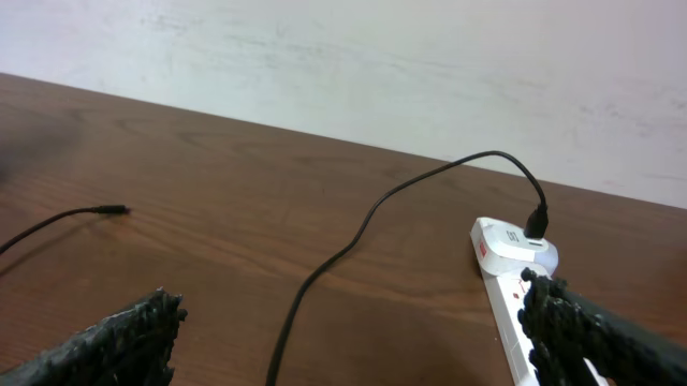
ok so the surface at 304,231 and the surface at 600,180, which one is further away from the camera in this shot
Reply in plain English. The surface at 600,180 is the farther one.
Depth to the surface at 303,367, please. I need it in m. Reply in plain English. 0.254 m or so.
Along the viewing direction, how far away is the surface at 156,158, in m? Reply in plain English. 0.482 m.
